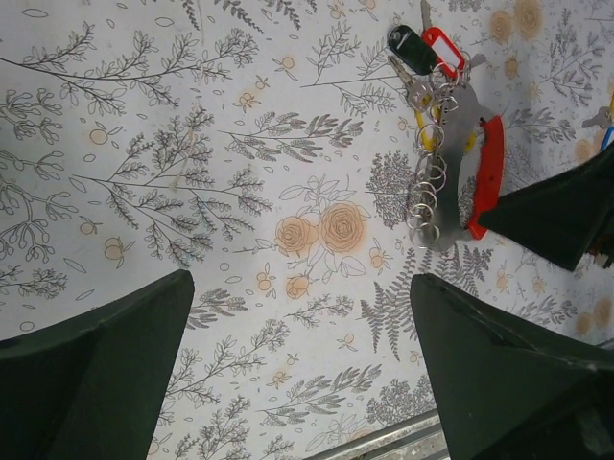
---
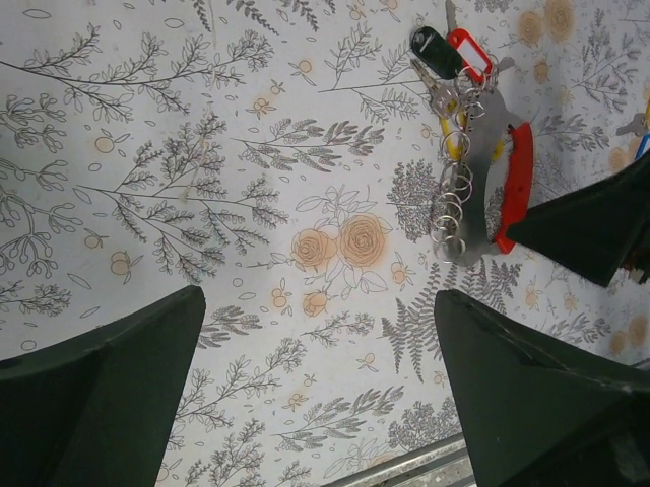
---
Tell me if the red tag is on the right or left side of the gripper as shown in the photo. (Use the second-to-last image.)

right

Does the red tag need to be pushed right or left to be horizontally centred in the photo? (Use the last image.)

left

